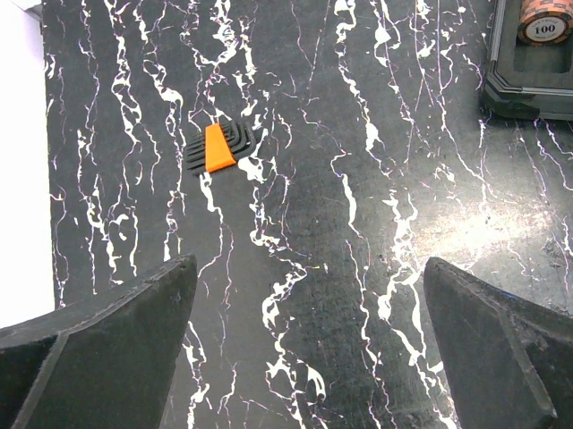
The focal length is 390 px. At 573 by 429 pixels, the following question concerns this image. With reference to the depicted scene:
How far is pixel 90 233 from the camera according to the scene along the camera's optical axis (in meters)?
0.45

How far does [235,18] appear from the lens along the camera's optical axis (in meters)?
0.45

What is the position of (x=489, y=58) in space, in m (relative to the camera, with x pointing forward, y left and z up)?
(0.302, -0.165, 0.127)

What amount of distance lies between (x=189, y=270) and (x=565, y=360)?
11.9 centimetres

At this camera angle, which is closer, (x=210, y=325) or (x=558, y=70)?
(x=558, y=70)

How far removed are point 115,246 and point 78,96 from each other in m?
0.21

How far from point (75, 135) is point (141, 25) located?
0.16 metres

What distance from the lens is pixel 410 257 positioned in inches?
13.20

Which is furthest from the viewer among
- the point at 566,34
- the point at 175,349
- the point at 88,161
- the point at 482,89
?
the point at 88,161

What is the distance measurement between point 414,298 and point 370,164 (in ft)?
0.43

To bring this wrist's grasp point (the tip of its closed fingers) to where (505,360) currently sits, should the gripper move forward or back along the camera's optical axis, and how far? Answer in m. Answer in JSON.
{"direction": "back", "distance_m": 0.065}

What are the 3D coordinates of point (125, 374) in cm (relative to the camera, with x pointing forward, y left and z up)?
(9.8, 3.9, -4.0)

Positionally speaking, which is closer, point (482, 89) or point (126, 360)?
point (126, 360)

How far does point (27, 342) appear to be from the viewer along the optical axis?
69 millimetres

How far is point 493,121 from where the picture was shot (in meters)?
0.34

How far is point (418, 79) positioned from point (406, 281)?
0.20 m

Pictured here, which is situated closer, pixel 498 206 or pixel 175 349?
pixel 175 349

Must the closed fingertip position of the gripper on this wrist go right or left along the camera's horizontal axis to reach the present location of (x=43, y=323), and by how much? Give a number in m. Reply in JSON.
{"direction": "left", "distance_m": 0.061}

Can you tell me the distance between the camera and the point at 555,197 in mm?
307

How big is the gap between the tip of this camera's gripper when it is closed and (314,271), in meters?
0.21

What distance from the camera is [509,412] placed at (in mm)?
81

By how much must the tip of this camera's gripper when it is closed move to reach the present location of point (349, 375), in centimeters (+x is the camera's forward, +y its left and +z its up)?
(18.1, -4.7, -12.1)

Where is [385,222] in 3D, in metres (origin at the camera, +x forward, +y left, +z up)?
(0.349, -0.091, -0.007)

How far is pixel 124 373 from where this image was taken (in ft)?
0.32

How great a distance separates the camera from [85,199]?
0.46m

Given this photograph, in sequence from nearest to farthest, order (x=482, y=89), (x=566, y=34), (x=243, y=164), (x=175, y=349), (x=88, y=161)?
1. (x=175, y=349)
2. (x=566, y=34)
3. (x=482, y=89)
4. (x=243, y=164)
5. (x=88, y=161)

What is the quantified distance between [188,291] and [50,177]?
430 mm
